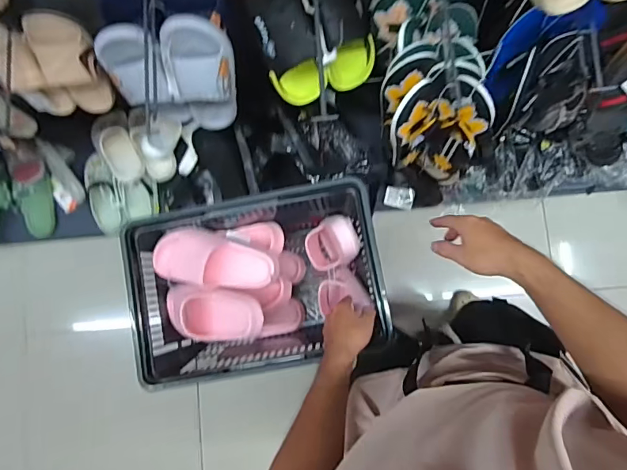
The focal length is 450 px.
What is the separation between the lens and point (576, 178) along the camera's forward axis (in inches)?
54.39

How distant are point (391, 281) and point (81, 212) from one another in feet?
4.454

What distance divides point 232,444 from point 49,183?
45.19 inches

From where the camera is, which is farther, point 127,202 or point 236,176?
point 127,202

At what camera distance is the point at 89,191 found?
150.6 cm

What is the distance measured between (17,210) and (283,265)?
1.123m

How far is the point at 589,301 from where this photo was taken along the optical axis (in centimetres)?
48.0

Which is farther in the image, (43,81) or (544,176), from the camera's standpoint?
(544,176)

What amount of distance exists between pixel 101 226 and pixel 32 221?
0.275m

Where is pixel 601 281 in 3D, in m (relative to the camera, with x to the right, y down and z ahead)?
(1.405, 0.226, 2.178)

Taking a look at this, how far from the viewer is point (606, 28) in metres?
0.855

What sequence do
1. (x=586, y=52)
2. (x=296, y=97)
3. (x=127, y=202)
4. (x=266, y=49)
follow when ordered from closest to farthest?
(x=586, y=52) < (x=266, y=49) < (x=296, y=97) < (x=127, y=202)

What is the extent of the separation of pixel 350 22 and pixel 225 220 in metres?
0.487

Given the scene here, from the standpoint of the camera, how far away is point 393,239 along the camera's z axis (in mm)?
2092

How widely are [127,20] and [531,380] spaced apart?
0.879m

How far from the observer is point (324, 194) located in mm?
884

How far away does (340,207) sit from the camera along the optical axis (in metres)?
0.953

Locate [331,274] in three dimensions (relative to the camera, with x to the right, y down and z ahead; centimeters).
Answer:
(3.8, 8.4, 94.2)

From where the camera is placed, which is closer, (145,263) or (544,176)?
(145,263)

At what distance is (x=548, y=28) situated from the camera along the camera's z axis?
0.827m

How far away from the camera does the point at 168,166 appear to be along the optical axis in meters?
1.429

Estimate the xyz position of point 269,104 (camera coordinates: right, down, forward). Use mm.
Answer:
(-122, -364, 1237)

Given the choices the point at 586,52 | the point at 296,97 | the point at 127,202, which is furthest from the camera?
the point at 127,202
